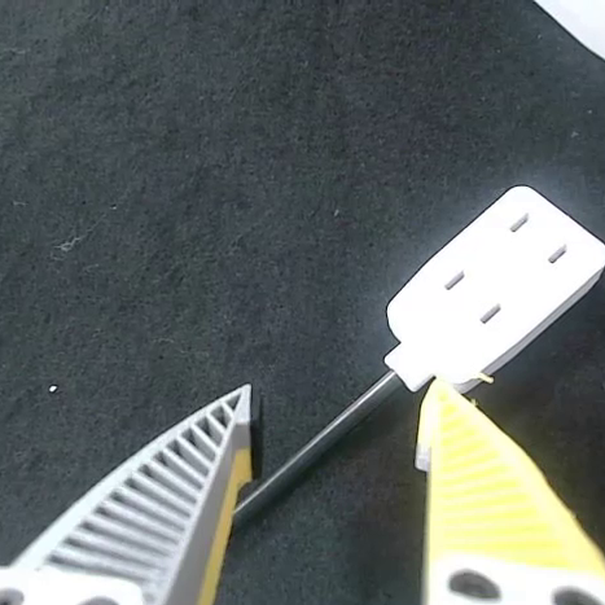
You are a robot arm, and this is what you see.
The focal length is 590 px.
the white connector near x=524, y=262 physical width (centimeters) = 3
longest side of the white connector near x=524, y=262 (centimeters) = 6
